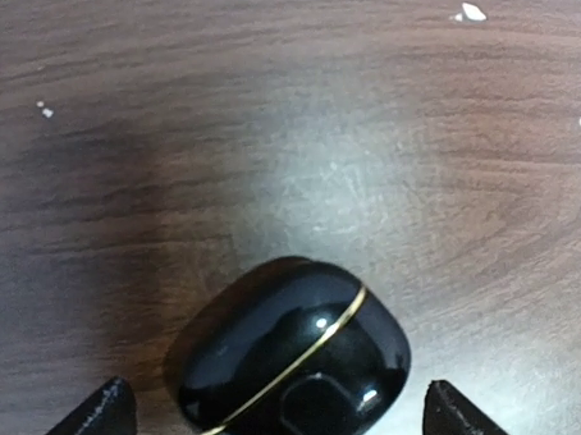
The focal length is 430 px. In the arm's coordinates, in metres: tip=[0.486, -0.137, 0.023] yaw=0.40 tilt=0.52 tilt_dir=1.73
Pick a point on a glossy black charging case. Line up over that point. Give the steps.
Glossy black charging case: at (298, 367)
Spot straight below the gripper: (279, 406)
Offset right in the image ≈ 0.001 m
Offset up in the image ≈ 0.016 m
Image right, in the arm's axes = (cos(yaw), sin(yaw)) = (cos(0.40), sin(0.40)) = (0.921, 0.389)
Image up, in the arm's axes = (-sin(yaw), cos(yaw)) = (-0.389, 0.921)
Move = offset right · image right + offset up · image up = 0.001 · (0.921, 0.389) + 0.016 · (-0.389, 0.921) = (-0.005, 0.015) m
New position = tip + move = (0.486, -0.137) + (-0.005, 0.015) = (0.481, -0.122) m
Distance to move = √((-0.005)² + 0.015²) = 0.016 m
Already lined up (within 0.02 m)? 0.016 < 0.02, so yes
